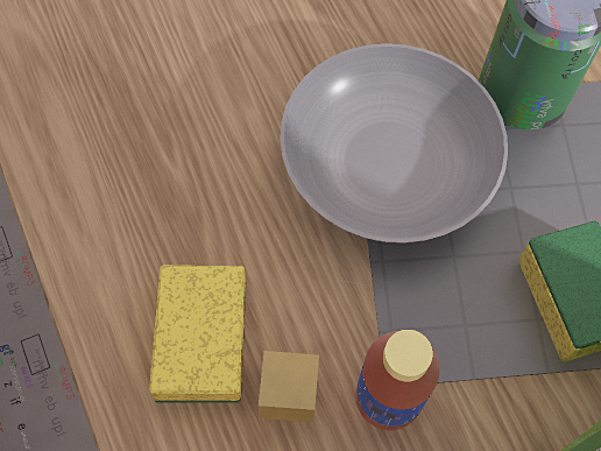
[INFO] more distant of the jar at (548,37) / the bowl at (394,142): The bowl
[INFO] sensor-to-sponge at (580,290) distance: 65 centimetres
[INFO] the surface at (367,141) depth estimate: 74 centimetres
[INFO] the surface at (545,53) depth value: 65 centimetres
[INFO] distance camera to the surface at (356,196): 72 centimetres
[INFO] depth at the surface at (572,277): 65 centimetres
